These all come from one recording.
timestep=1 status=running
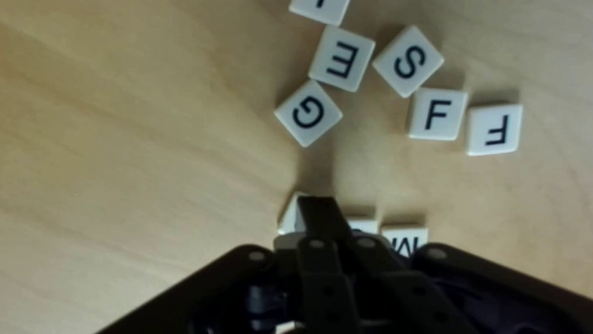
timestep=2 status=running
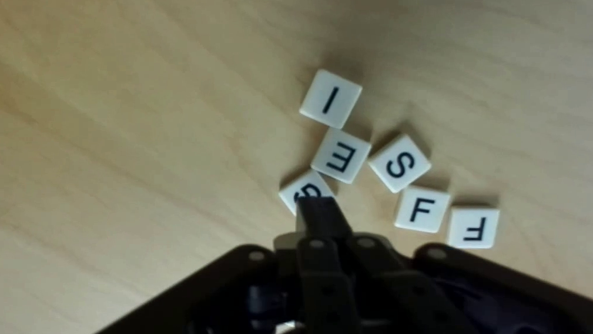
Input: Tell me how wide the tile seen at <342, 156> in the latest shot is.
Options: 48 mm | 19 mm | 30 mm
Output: 19 mm
